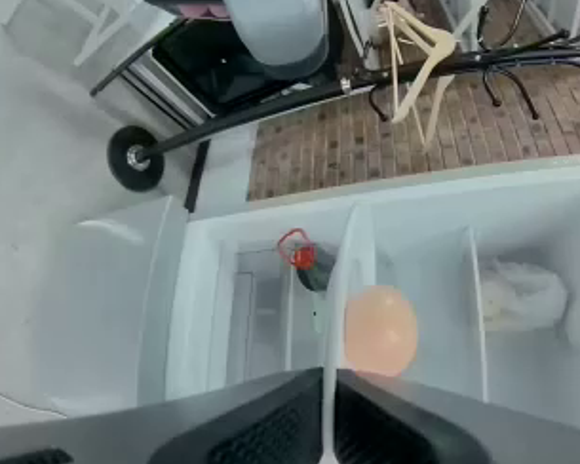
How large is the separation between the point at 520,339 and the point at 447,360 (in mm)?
194

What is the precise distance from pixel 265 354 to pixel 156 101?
1.267m

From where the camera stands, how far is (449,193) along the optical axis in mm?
378

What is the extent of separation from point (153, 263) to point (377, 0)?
126.2 cm

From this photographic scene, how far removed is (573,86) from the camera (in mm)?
751

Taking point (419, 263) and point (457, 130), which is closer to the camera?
point (419, 263)

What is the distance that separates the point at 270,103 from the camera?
0.877m

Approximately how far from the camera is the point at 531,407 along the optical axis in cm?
47.9

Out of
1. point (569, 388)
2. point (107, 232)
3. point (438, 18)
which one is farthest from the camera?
point (438, 18)

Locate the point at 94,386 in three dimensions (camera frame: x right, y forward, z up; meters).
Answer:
(-0.421, 0.519, -0.318)

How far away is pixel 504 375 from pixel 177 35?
4.834ft

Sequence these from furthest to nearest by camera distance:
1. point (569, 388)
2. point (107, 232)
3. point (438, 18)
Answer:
point (438, 18) → point (107, 232) → point (569, 388)

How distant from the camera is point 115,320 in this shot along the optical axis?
0.543m

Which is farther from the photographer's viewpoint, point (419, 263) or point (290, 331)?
point (419, 263)

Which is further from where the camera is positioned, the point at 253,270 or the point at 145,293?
the point at 253,270

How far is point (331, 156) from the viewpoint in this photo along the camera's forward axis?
1.200 m

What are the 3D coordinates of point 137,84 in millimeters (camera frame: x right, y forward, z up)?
(-722, 1212, 673)

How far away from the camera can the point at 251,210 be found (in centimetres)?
54.9

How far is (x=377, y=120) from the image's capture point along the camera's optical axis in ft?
3.772

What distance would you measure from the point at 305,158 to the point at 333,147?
0.138 m

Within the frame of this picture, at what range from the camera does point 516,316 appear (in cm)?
45.8

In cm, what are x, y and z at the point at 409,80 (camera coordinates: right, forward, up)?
(29.3, 63.8, 38.9)

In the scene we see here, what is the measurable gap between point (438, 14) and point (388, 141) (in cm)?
84.3
